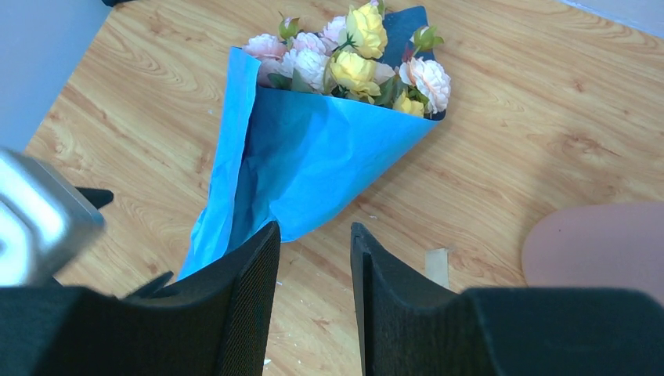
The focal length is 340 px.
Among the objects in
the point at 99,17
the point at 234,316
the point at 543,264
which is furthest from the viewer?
the point at 99,17

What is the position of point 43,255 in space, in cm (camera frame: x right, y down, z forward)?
(-9.2, 2.3, 10.7)

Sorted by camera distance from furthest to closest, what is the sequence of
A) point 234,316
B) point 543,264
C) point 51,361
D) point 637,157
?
point 637,157
point 543,264
point 234,316
point 51,361

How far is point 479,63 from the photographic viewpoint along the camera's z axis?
42.7cm

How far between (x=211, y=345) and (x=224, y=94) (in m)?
0.494

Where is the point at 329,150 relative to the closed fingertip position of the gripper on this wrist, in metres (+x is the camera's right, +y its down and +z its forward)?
(0.006, -0.059, 0.218)

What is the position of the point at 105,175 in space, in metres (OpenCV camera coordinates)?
(-0.360, -0.016, 0.538)

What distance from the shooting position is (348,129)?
359mm

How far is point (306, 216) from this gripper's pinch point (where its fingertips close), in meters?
0.239

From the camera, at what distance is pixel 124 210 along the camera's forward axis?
51.9 centimetres

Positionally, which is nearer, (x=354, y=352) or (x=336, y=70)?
(x=336, y=70)

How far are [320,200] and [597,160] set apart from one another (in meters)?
0.319

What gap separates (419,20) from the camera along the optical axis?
0.449 m

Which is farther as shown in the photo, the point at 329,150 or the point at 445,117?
the point at 445,117

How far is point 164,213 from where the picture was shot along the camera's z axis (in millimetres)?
502

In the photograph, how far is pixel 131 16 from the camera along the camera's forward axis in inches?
22.59

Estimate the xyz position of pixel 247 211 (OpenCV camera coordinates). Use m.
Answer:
(-0.102, 0.032, 0.424)

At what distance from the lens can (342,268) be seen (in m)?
0.430

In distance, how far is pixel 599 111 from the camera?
1.273ft

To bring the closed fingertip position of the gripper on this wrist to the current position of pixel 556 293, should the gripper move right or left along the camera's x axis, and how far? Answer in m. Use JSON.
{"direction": "right", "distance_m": 0.029}

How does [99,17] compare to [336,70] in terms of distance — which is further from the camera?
[99,17]

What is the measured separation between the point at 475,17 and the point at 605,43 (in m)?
0.152

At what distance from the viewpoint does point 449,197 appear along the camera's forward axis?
412 mm

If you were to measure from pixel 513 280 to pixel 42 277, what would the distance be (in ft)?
1.371

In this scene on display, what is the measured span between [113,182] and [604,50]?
0.703 m

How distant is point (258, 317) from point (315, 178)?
27.4cm

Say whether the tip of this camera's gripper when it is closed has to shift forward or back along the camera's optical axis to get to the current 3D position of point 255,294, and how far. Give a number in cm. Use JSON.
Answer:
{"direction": "back", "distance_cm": 5.0}
